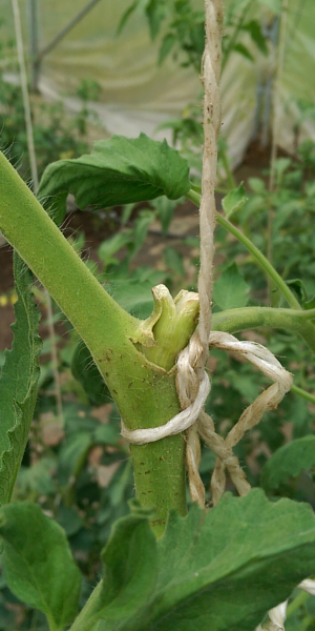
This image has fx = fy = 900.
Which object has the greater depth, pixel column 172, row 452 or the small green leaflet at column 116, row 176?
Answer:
the small green leaflet at column 116, row 176
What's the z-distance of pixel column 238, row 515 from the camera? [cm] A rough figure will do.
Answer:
approximately 21 centimetres
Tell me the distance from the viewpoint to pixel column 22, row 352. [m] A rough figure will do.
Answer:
approximately 0.25 metres
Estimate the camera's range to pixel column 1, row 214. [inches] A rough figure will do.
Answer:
approximately 9 inches
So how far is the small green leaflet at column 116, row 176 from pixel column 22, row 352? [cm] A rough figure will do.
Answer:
approximately 7 centimetres
